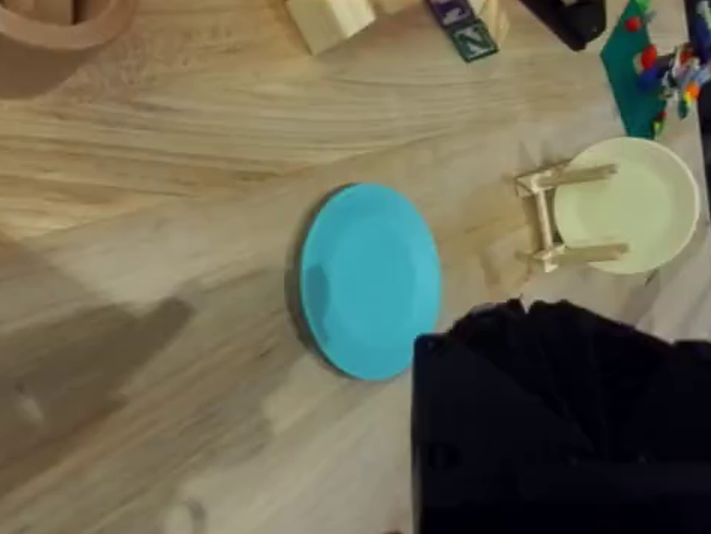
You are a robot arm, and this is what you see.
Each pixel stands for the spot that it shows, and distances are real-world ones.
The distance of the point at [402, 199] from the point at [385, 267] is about 4 cm.
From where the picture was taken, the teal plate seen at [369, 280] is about 32 cm away.
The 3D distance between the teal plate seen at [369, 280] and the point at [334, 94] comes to 11 cm.
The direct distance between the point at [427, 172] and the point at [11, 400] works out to 26 cm.
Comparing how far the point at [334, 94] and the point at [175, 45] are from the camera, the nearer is the point at [175, 45].
